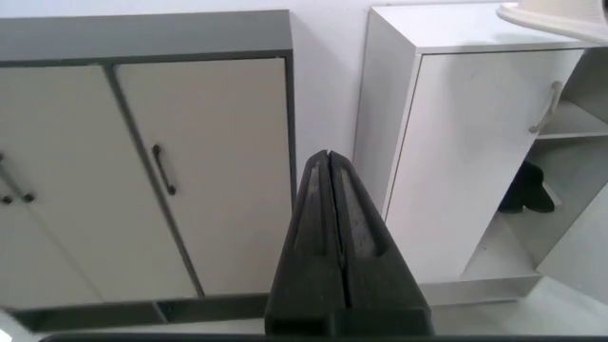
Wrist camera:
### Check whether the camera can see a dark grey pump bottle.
No

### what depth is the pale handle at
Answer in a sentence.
That's 47.1 cm.

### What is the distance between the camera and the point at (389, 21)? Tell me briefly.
Close to 51.8 cm.

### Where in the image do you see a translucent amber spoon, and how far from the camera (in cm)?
I can't answer that: there isn't a translucent amber spoon in the photo.

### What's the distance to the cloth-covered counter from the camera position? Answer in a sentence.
The camera can't see the cloth-covered counter from here.

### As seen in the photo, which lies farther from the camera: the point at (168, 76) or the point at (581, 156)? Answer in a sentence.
I'd go with the point at (581, 156).

